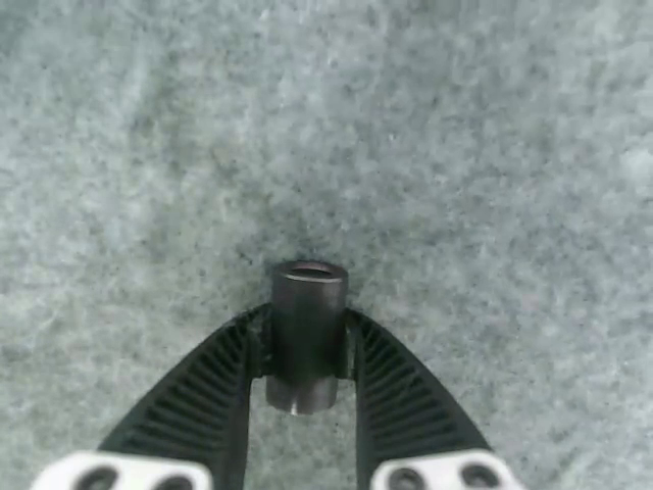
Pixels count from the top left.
Depth of the black cylindrical sleeve at [307, 296] from the viewer?
(a) 21.5 cm
(b) 10.6 cm
=> (b) 10.6 cm
How do point [365, 355] and point [316, 441] compare, which is closer to the camera?
(a) point [316, 441]
(b) point [365, 355]
=> (b) point [365, 355]
What's the difference between how far point [15, 475] is and how far point [203, 402] is from the camera?
(a) 3.8 cm
(b) 6.2 cm
=> (a) 3.8 cm
In this image, is point [444, 166] over 23 cm away from the camera?
(a) Yes
(b) No
=> (b) No
From this vantage point, how far off is point [143, 380]?
(a) 24.4 cm
(b) 12.3 cm
=> (b) 12.3 cm
Along the viewing direction, how far away is point [279, 128]?
(a) 5.4 cm
(b) 11.0 cm
=> (b) 11.0 cm
